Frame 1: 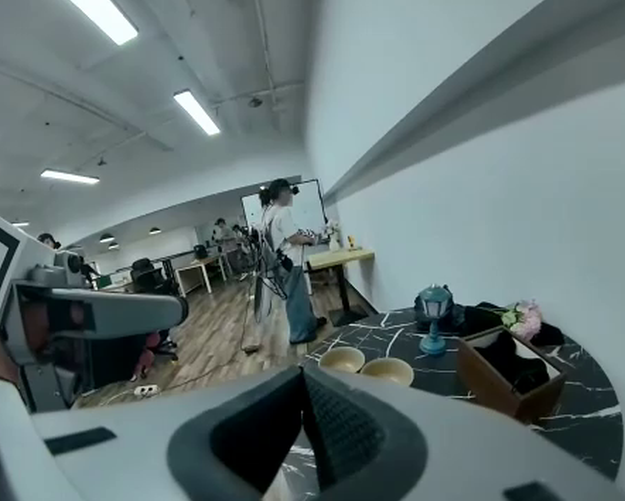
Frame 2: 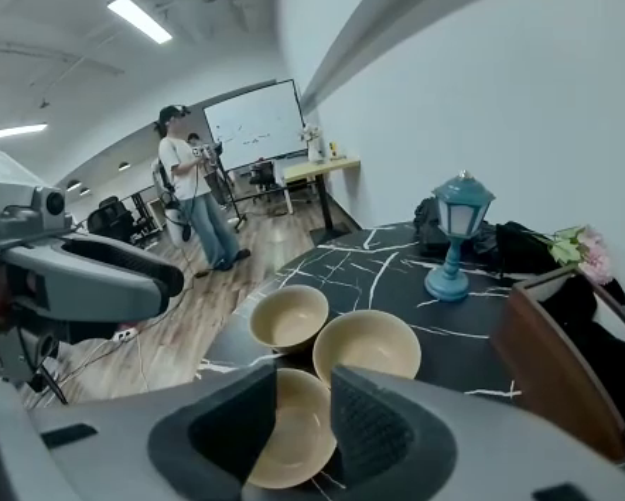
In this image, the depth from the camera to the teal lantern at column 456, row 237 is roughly 0.9 ft.
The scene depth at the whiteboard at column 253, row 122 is 7.8 ft.
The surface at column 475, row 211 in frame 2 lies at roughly 0.7 ft from the camera.
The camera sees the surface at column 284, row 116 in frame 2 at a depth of 7.8 ft.
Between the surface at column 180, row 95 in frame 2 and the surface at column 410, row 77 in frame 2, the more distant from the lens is the surface at column 180, row 95 in frame 2.
